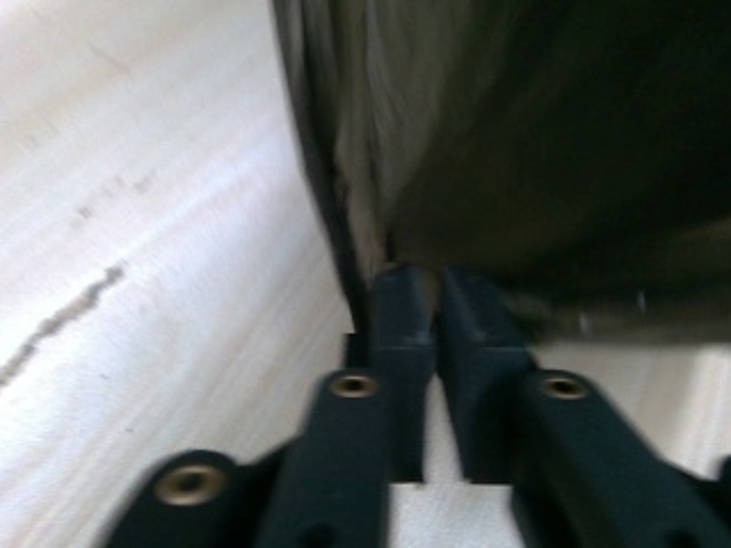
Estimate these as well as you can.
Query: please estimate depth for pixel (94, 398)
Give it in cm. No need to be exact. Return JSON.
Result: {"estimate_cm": 14}
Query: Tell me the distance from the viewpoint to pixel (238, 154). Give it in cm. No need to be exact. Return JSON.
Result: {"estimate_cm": 18}
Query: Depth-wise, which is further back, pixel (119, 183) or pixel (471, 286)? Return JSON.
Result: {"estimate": "pixel (119, 183)"}
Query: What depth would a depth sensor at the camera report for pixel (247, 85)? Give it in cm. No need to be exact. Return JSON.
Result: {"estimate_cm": 19}
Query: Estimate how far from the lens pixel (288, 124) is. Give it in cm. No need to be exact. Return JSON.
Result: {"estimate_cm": 18}
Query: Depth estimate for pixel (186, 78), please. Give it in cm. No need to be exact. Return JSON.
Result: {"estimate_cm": 19}
